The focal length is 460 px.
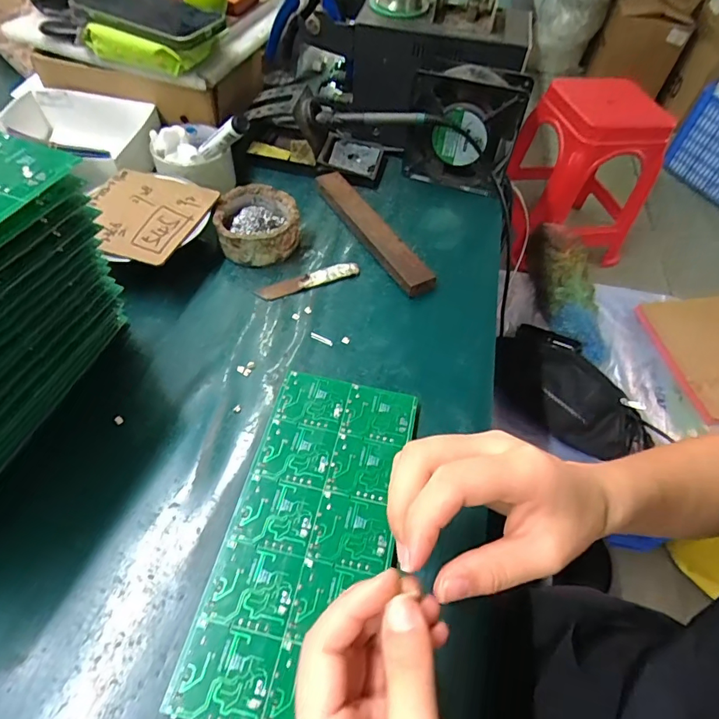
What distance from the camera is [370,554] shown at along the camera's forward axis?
295 mm

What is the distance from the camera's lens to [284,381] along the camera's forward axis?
0.370 metres

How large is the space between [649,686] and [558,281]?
76.6 centimetres

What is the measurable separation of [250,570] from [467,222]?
438 millimetres

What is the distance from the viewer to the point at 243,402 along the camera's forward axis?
0.366 meters

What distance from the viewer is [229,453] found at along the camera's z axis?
34.0cm

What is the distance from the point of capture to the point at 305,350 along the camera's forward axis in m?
0.403

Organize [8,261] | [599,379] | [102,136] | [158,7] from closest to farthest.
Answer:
1. [8,261]
2. [158,7]
3. [102,136]
4. [599,379]

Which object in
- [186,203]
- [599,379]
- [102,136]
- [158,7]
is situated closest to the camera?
[186,203]

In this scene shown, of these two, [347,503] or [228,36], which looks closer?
[347,503]

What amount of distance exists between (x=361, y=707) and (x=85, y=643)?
17.1 centimetres

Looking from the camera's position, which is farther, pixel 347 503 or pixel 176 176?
pixel 176 176

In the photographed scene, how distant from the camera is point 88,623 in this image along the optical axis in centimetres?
27.2

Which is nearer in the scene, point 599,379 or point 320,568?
point 320,568

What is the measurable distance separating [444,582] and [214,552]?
0.167 m

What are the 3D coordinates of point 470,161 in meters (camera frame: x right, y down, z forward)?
(0.127, -0.228, 0.532)

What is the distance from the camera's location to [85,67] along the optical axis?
51.9cm

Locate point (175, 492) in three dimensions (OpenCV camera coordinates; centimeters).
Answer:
(-12.7, 9.2, 32.0)

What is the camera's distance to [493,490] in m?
0.203

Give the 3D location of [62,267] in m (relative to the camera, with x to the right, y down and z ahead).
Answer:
(-0.188, -0.058, 0.293)

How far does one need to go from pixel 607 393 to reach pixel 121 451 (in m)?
0.663

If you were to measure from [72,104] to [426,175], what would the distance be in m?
0.434

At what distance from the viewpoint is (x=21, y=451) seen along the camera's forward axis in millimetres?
325
